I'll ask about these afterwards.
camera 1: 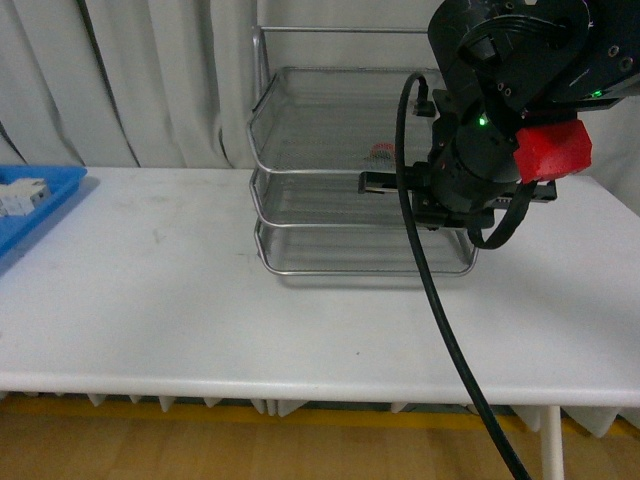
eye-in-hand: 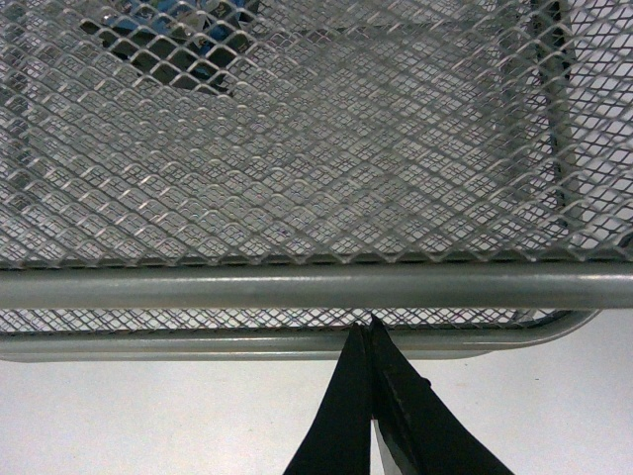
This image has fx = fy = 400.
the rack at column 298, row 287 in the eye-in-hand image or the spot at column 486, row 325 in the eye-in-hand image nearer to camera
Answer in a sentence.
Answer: Comparing the rack at column 298, row 287 in the eye-in-hand image with the spot at column 486, row 325 in the eye-in-hand image, the nearer to the camera is the rack at column 298, row 287 in the eye-in-hand image.
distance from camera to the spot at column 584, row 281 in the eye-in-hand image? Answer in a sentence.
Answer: Looking through the camera, the spot at column 584, row 281 in the eye-in-hand image is about 0.09 m away.
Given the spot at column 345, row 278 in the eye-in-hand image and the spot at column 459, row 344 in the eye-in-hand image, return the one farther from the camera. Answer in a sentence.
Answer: For the spot at column 345, row 278 in the eye-in-hand image versus the spot at column 459, row 344 in the eye-in-hand image, the deeper object is the spot at column 459, row 344 in the eye-in-hand image.
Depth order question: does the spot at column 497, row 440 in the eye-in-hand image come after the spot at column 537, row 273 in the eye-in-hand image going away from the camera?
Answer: Yes.
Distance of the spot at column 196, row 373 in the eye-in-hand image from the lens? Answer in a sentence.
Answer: The spot at column 196, row 373 in the eye-in-hand image sits 0.21 m from the camera.
